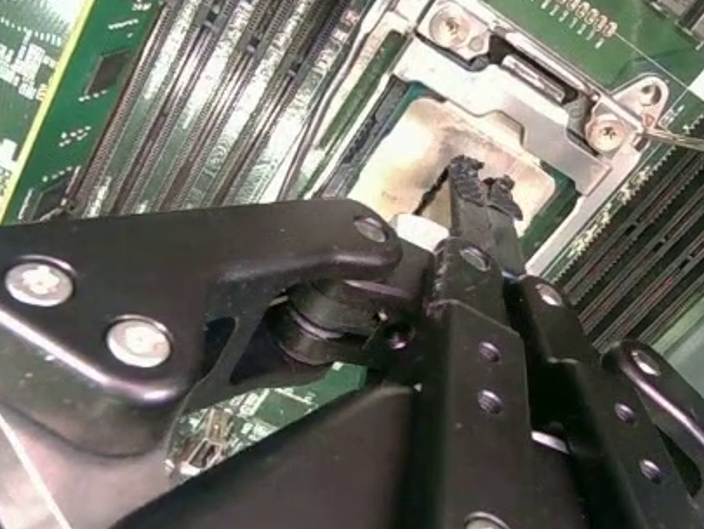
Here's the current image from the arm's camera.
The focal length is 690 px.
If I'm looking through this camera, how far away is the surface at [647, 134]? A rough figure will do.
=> Roughly 16 cm from the viewpoint.
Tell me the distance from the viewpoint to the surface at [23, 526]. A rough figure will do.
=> Roughly 7 cm.
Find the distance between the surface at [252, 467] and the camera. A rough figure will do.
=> Roughly 7 cm.
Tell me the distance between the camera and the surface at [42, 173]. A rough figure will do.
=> I'd estimate 15 cm.
